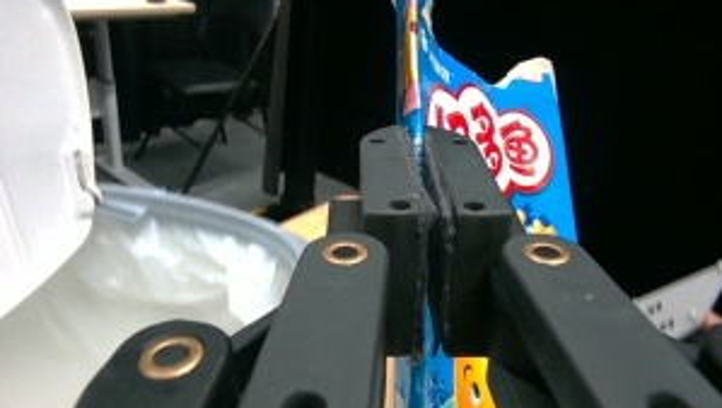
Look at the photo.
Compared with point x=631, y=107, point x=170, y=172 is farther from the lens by 1.18 m.
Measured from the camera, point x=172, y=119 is 2.44 m away.
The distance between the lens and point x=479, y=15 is 1.24 m.
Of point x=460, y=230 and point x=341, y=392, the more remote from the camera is point x=460, y=230.
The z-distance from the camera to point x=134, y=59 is 2.22 m.
